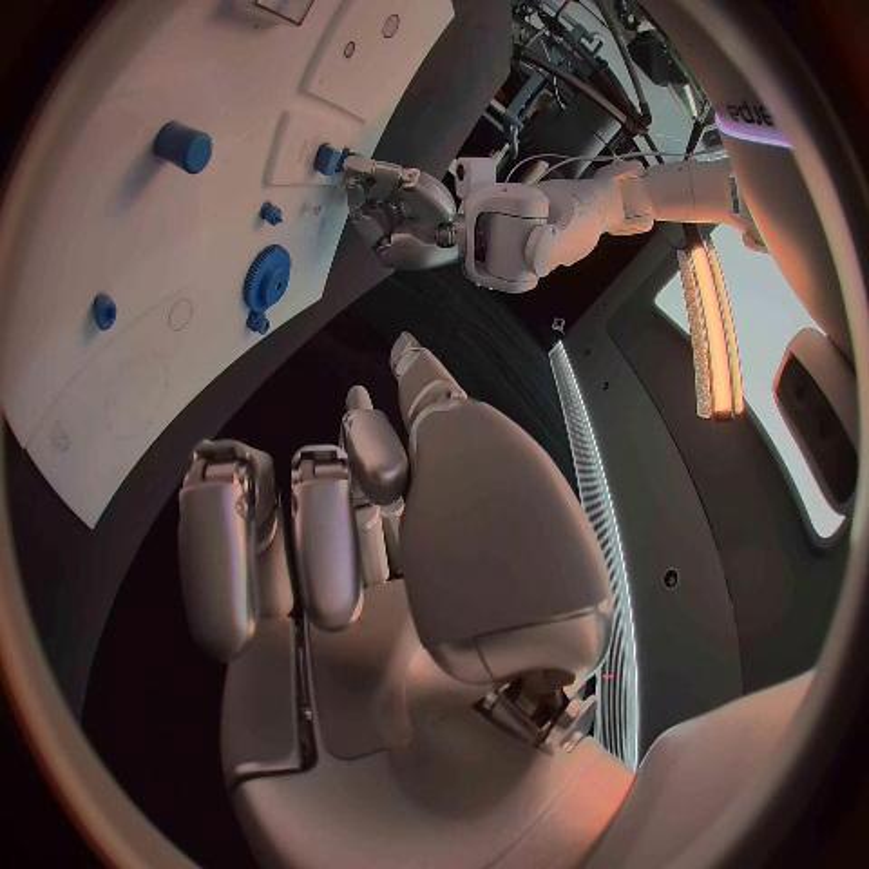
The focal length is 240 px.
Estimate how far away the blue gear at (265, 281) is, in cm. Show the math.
True size ≈ 5.9 cm
Edges: (254, 312), (280, 246)
Size in pixels = √((280 - 254)² + (312 - 246)²) = 71 px
Distance from the camera = focal length × true size / size in pixels = 240 × 5.9 / 71 = 19.9 cm
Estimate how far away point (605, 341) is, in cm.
207.8
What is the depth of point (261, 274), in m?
0.18
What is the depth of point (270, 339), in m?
0.29
